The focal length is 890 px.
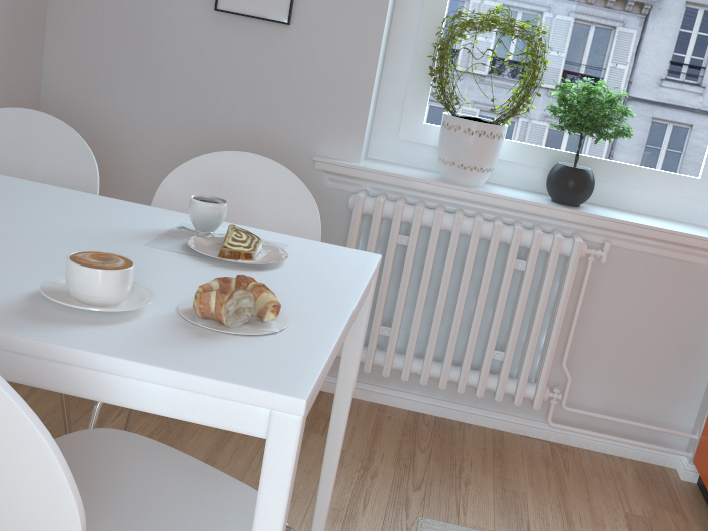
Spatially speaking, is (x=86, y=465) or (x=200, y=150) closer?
(x=86, y=465)

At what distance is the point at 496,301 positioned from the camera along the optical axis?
290 cm

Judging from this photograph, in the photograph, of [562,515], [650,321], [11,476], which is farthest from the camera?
[650,321]

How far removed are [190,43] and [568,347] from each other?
1575 mm

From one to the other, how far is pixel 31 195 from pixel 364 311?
2.38ft

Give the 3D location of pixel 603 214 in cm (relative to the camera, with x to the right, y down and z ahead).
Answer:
(79, -16, 282)

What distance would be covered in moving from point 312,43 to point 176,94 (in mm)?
485

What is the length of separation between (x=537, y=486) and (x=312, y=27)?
1.60 m

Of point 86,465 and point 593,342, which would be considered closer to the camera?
point 86,465

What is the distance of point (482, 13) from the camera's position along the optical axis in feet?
9.20

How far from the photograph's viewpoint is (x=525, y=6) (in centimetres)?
290

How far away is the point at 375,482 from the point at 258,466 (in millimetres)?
335

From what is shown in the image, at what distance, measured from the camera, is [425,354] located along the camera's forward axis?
2902 millimetres

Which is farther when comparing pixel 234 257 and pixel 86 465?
pixel 234 257

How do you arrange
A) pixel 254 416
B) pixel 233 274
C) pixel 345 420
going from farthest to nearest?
pixel 345 420 > pixel 233 274 > pixel 254 416

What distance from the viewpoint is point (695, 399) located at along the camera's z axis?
2941mm

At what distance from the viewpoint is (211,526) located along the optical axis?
4.44 ft

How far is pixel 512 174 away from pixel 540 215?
256 millimetres

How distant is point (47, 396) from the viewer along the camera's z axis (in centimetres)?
270

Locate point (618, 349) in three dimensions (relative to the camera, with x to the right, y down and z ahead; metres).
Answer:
(0.89, 0.28, 2.94)

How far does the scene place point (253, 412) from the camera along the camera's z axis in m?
1.13

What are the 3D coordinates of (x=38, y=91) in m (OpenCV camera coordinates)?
(-1.05, -0.58, 3.01)

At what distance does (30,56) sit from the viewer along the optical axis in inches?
115
